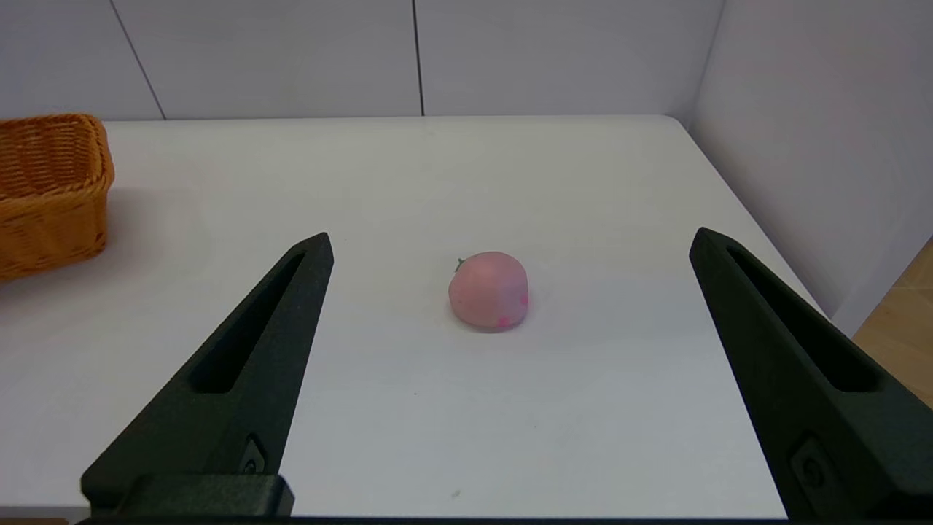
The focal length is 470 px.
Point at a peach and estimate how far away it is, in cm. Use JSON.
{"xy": [487, 290], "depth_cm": 33.8}
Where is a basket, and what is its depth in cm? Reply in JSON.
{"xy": [56, 165], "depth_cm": 53.8}
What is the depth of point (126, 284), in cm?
42.4
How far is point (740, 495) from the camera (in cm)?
26.1
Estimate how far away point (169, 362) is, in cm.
35.3
